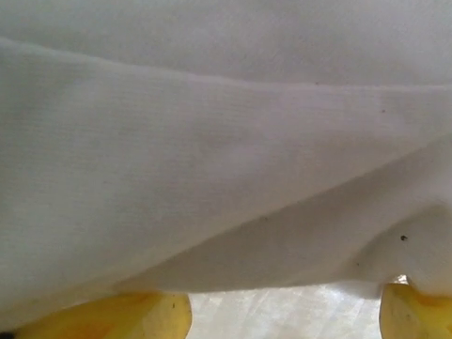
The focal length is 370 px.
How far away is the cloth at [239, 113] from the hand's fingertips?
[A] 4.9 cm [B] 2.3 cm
[A]

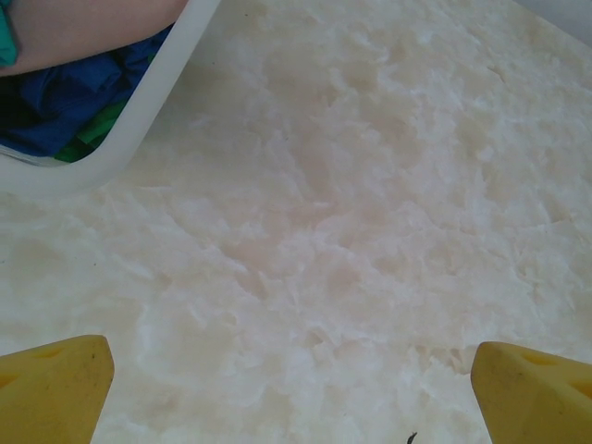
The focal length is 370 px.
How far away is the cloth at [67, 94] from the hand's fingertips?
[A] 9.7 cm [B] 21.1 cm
[B]

